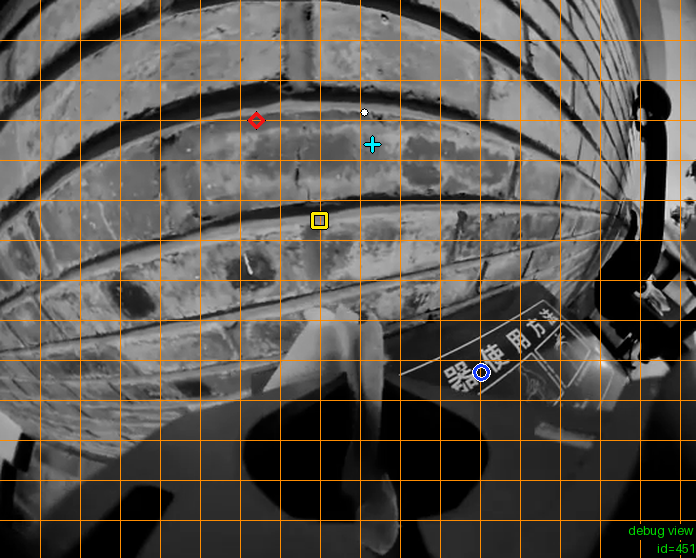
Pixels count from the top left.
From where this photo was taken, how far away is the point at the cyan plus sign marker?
9.3 cm
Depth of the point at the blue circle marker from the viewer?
12.6 cm
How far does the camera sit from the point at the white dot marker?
8.2 cm
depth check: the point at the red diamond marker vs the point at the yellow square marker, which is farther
the point at the yellow square marker
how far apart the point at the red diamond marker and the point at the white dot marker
5.3 cm
